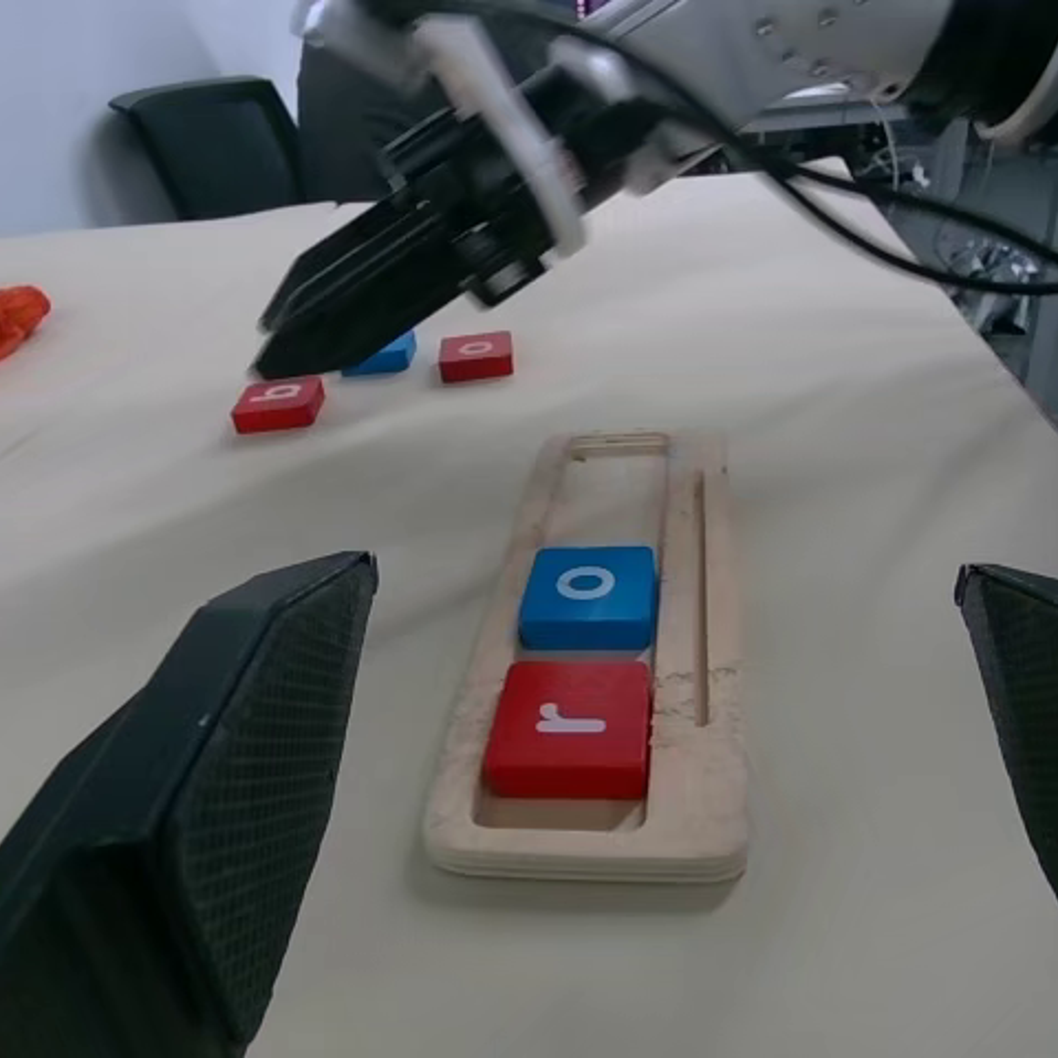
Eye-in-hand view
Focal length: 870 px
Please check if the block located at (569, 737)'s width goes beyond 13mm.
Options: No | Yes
Yes

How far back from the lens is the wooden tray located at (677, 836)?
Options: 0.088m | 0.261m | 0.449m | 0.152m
0.152m

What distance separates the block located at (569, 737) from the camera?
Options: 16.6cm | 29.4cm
16.6cm

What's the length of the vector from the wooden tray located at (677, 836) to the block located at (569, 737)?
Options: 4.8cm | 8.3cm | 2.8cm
2.8cm

